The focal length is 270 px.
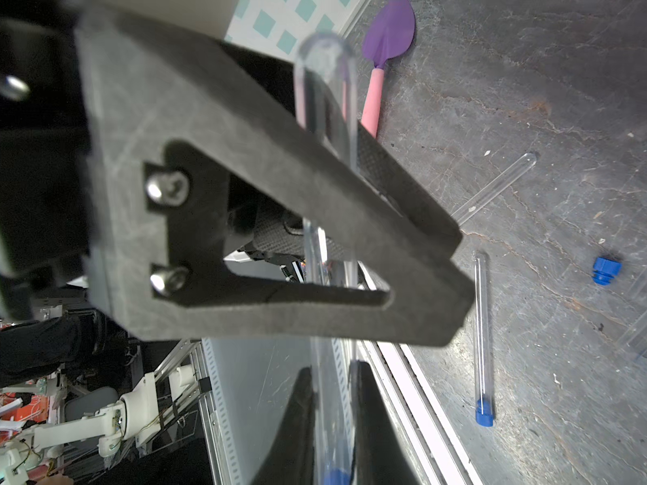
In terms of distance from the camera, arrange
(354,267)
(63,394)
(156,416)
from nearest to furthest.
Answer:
(354,267) < (156,416) < (63,394)

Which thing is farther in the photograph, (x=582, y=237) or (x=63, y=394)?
(x=63, y=394)

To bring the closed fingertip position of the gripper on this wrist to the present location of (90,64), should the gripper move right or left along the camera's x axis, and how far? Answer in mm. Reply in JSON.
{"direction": "left", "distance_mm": 46}

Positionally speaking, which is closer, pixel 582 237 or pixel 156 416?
pixel 582 237

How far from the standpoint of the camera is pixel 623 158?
22.3cm

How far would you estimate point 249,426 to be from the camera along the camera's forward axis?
0.55 m

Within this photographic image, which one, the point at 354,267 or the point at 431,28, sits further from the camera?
the point at 431,28

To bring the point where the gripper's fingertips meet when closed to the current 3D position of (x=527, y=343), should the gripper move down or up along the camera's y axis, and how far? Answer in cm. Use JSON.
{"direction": "down", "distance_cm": 4.4}

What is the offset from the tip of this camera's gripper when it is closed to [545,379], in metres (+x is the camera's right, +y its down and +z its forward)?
(0.205, 0.071, 0.155)

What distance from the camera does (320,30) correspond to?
1.646 ft

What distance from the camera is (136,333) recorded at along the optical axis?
0.246 ft

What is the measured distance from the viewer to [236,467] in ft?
1.86

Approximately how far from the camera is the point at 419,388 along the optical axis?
0.33 meters

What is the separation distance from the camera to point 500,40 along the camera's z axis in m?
0.29

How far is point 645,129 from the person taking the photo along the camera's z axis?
0.22 m

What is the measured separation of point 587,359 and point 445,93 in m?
0.29

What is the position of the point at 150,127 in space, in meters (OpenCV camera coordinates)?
(-0.033, -0.021, 0.052)

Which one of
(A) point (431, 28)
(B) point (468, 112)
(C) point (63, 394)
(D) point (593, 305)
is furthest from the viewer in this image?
(C) point (63, 394)

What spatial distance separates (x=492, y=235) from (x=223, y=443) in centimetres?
65.2

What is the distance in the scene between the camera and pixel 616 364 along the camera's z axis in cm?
22.2

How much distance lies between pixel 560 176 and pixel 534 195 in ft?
0.09

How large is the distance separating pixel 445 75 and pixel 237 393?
2.109 ft

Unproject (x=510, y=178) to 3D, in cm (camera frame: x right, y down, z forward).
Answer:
(19.5, -6.2, 27.5)

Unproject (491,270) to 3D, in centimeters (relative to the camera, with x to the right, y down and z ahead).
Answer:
(17.9, 2.8, 28.5)

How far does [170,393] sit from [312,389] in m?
0.87

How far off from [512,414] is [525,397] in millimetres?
22

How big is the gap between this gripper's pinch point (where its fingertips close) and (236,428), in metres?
0.60
